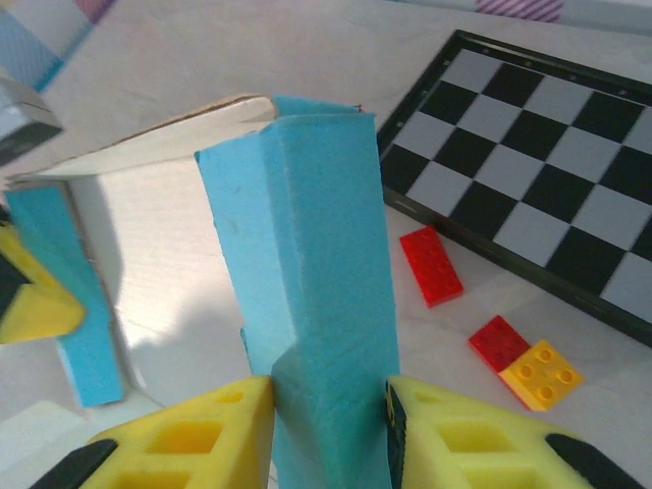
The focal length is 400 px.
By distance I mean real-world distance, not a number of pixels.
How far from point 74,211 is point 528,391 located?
287mm

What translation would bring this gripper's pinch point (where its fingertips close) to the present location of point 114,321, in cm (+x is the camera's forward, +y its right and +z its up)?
(13.4, -11.9, -0.8)

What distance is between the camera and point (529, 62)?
0.358 metres

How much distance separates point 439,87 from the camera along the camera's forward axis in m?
0.374

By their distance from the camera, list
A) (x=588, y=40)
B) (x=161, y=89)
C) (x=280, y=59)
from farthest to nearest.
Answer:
(x=161, y=89), (x=280, y=59), (x=588, y=40)

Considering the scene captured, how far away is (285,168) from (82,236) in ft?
0.625

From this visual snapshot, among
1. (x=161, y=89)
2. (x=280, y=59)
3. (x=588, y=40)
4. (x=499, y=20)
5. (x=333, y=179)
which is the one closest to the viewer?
(x=333, y=179)

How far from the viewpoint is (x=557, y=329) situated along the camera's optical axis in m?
0.309

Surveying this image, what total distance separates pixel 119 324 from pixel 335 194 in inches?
7.82

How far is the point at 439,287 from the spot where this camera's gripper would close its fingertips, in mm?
251

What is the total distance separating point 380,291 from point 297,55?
1.561ft

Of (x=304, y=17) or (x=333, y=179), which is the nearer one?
(x=333, y=179)

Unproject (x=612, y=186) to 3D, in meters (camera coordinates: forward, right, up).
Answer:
(0.298, 0.219, 0.044)

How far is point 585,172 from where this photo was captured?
0.307m

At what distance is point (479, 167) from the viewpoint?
0.333 m

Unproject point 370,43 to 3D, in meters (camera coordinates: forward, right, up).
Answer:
(0.470, 0.058, 0.239)

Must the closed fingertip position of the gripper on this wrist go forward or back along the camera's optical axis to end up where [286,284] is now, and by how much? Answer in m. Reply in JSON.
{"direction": "back", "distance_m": 0.018}

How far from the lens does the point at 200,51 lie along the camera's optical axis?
549mm

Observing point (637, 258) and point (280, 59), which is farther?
point (280, 59)

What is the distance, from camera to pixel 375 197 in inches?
3.41

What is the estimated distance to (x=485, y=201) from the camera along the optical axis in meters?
0.321

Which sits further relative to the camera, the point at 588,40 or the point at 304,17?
the point at 304,17

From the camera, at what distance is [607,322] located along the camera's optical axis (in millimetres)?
296

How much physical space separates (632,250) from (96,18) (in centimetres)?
83.9

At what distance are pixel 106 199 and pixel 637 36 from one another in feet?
1.589

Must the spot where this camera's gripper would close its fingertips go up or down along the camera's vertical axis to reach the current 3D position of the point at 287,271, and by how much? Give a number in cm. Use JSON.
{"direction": "up", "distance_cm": 3.0}

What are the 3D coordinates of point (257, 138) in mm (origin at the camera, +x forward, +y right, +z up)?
(69, -11, 19)
